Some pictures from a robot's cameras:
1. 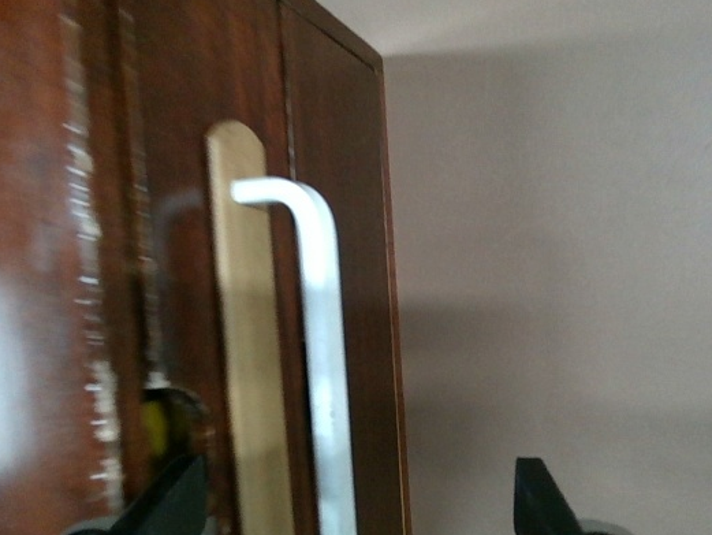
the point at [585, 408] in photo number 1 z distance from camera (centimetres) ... 28
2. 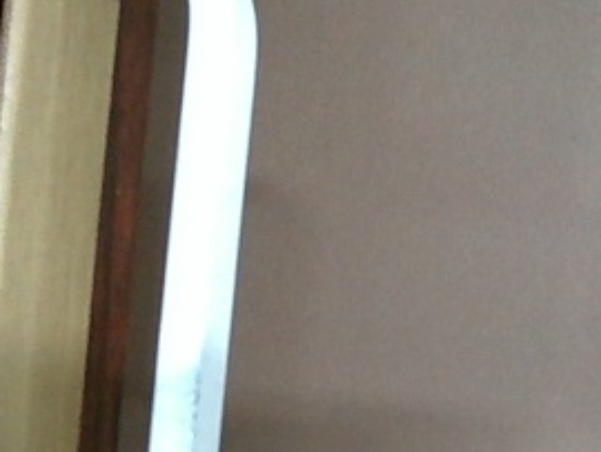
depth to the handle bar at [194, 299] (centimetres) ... 14
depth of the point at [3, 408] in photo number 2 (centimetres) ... 15
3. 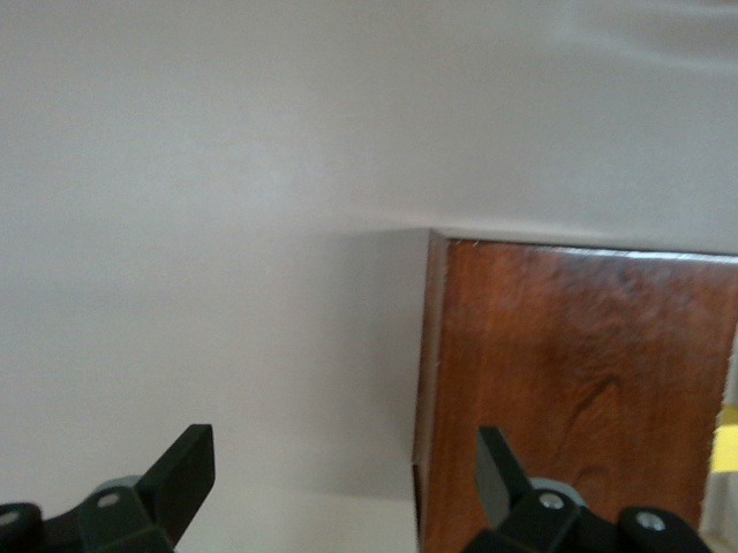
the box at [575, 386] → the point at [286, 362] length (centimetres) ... 39
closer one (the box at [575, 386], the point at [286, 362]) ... box at [575, 386]
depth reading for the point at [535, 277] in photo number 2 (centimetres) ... 27
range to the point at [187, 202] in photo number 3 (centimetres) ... 61
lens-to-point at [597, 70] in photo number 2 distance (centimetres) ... 27
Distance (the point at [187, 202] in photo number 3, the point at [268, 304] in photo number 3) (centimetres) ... 18
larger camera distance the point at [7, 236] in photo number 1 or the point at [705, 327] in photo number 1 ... point at [705, 327] in photo number 1
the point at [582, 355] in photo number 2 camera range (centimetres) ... 26
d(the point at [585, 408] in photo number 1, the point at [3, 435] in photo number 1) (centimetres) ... 26
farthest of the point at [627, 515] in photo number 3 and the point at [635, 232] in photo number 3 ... point at [635, 232] in photo number 3
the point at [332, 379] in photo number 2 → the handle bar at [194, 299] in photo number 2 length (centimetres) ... 16
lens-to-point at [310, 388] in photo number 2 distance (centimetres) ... 29
